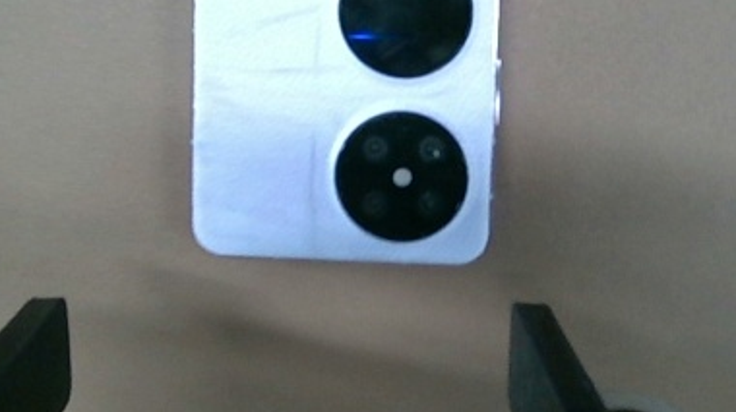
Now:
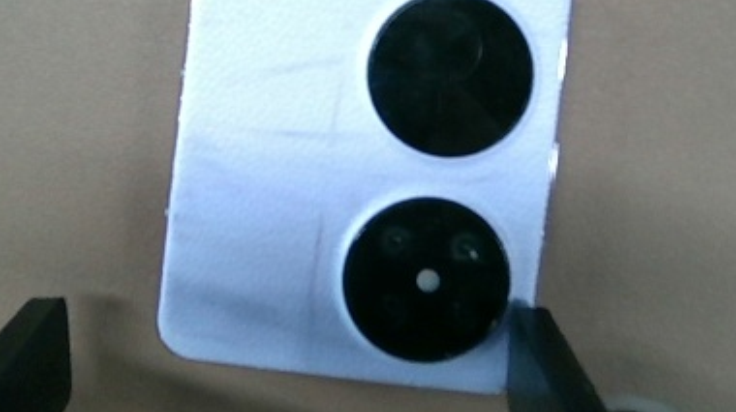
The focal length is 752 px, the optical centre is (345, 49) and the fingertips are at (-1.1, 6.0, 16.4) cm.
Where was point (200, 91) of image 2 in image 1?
[208, 44]
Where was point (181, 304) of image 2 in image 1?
[210, 213]
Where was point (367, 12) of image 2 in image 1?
out of view
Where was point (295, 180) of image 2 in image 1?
[290, 107]
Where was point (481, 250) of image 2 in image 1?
[442, 150]
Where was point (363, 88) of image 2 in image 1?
[336, 29]
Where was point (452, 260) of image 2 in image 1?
[420, 159]
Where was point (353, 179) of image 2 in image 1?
[335, 102]
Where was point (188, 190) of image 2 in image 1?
[207, 123]
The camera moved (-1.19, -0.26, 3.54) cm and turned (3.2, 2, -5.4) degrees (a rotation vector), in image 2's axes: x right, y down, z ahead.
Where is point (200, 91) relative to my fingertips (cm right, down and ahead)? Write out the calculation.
In image 1: (208, 44)
Lens distortion: small
Without the rotation = (208, 44) rotated by (-3.2, -2, 5.4) degrees = (180, 72)
Disparity in x = 180 - 200 = -20 px
Pixels from centre = 180 - 345 = -165 px
Depth = (focal length * move right - pixels from centre * move ahead) / disparity = (752 * (-1.19) - (-165) * 3.54) / (-20) = (-894.88 - (-584.1)) / (-20) = -310.78 / (-20) = 15.5 cm
Right of the camera = (x - centre x) * depth / focal length = (200 - 345) * 15.5 / 752 = -3.0 cm
Down from the camera = (y - centre y) * depth / focal length = (91 - 49) * 15.5 / 752 = 0.9 cm
Offset = (right, down, depth) - fingertips = (-3.0, 0.9, 15.5) - (-1.1, 6.0, 16.4) = (-1.9, -5.1, -0.9) cm
Between the fingers? no
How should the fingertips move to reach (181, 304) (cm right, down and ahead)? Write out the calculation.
In image 1: (210, 213)
Lens distortion: small
Without the rotation = (210, 213) rotated by (-3.2, -2, 5.4) degrees = (164, 244)
Disparity in y = 244 - 304 = -60 px
Pixels from centre = 244 - 49 = 195 px
Depth = (focal length * move down - pixels from centre * move ahead) / disparity = (752 * (-0.26) - 195 * 3.54) / (-60) = (-195.52 - 690.3) / (-60) = -885.82 / (-60) = 14.8 cm
Right of the camera = (x - centre x) * depth / focal length = (181 - 345) * 14.8 / 752 = -3.2 cm
Down from the camera = (y - centre y) * depth / focal length = (304 - 49) * 14.8 / 752 = 5.0 cm
Offset = (right, down, depth) - fingertips = (-3.2, 5.0, 14.8) - (-1.1, 6.0, 16.4) = (-2.1, -1.0, -1.6) cm
Between the fingers? maybe
